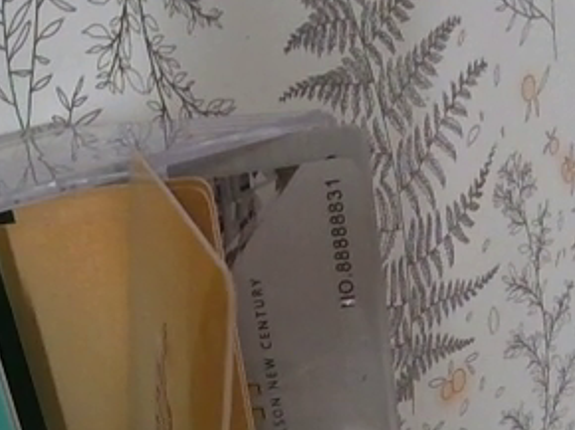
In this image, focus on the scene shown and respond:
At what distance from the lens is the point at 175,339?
11.5 centimetres

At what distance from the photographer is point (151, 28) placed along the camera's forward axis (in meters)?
0.185

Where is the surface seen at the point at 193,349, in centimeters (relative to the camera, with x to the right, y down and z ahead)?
(-1.4, 1.9, 11.0)

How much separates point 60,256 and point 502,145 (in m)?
0.194

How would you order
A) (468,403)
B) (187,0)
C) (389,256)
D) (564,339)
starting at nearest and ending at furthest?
(187,0)
(389,256)
(468,403)
(564,339)

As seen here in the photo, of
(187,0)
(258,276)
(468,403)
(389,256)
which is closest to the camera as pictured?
(258,276)

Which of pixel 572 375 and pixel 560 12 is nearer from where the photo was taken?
pixel 560 12

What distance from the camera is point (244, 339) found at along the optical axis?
14.6 cm

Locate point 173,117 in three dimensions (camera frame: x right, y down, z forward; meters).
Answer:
(-0.028, -0.024, 0.192)

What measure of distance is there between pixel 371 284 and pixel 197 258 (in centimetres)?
4.5

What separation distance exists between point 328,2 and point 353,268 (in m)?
0.104

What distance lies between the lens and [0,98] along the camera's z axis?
0.162m

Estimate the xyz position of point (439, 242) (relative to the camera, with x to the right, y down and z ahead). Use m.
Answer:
(0.050, 0.010, 0.265)

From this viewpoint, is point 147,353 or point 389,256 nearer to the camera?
point 147,353

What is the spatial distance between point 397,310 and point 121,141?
12.2 cm

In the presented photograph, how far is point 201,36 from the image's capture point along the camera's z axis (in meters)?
0.195

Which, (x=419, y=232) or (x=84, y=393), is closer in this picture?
(x=84, y=393)

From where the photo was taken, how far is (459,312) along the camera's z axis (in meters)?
0.277

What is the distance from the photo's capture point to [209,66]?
0.647 feet

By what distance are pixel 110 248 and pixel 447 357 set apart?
0.581 ft

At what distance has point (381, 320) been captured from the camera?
0.145 metres

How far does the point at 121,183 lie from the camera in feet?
0.416

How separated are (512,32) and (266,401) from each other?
179mm
